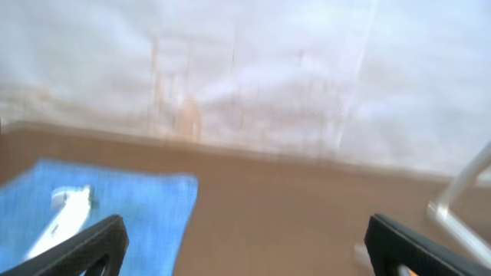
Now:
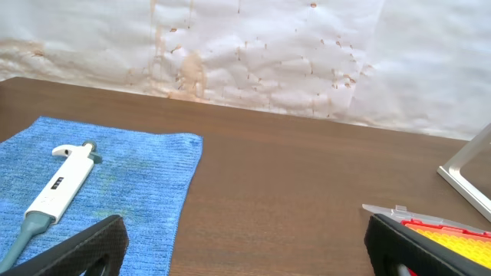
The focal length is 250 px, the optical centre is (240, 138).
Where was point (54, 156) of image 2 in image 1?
[52, 201]
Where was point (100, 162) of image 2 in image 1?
[98, 207]
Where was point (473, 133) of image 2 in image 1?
[459, 168]
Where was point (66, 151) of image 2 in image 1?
[65, 196]
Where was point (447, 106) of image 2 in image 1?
[431, 143]
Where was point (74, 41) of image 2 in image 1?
[78, 87]
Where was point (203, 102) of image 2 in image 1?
[200, 142]
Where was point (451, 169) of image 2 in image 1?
[440, 207]
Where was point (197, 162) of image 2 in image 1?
[192, 204]
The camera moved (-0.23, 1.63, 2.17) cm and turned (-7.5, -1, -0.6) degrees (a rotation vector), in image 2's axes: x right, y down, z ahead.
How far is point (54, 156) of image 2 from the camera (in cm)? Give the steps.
In image 1: (52, 201)
Lens distortion: small
Corrected for the turn = (52, 201) rotated by (7.5, 1, 0.6) degrees = (63, 165)
Shift in x = 63 - 54 = 9 px, too small to triangulate
Depth ~ 36.5 cm
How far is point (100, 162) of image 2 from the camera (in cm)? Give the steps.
In image 1: (98, 207)
Lens distortion: small
Corrected for the turn = (98, 207) rotated by (7.5, 1, 0.6) degrees = (107, 171)
Shift in y = 171 - 162 = 9 px, too small to triangulate
Depth ~ 36.6 cm
